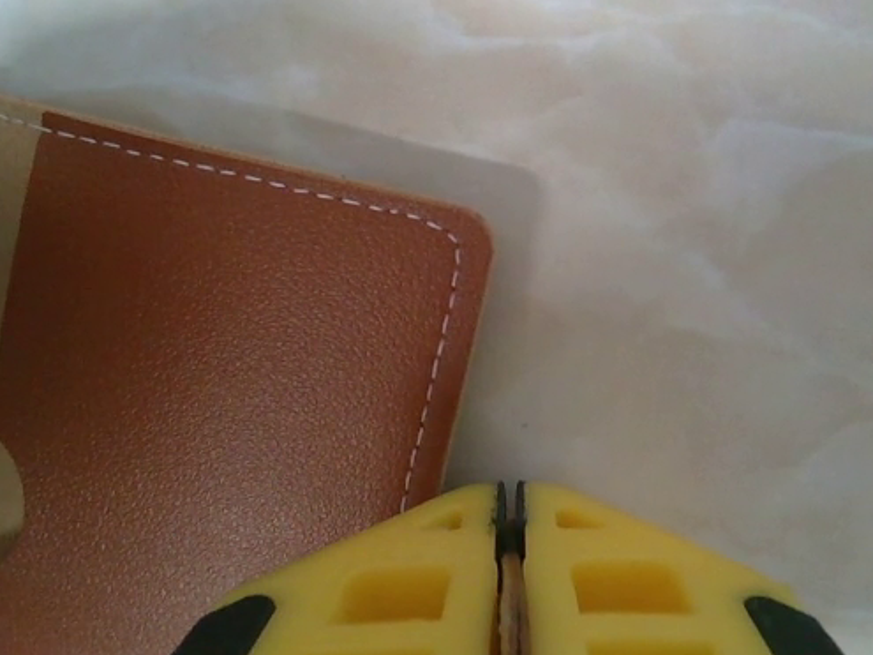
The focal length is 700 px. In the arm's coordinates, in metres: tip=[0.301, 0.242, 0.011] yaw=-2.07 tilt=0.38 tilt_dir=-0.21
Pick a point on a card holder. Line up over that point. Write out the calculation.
Card holder: at (216, 346)
Spot straight below the gripper: (514, 512)
Gap right in the image ≈ -0.042 m
Gap up in the image ≈ 0.023 m
Image right, in the arm's axes = (cos(yaw), sin(yaw)) = (cos(-2.07), sin(-2.07)) = (-0.479, -0.878)
Image up, in the arm's axes = (-sin(yaw), cos(yaw)) = (0.878, -0.479)
Move = gap right × image right + gap up × image up = -0.042 × (-0.479, -0.878) + 0.023 × (0.878, -0.479) = (0.040, 0.026) m
Goal = tip + move = (0.301, 0.242) + (0.040, 0.026) = (0.341, 0.268) m
Length of the move = √(0.040² + 0.026²) = 0.048 m
Already lined up (within 0.02 m)? 0.048 ≥ 0.02, so no
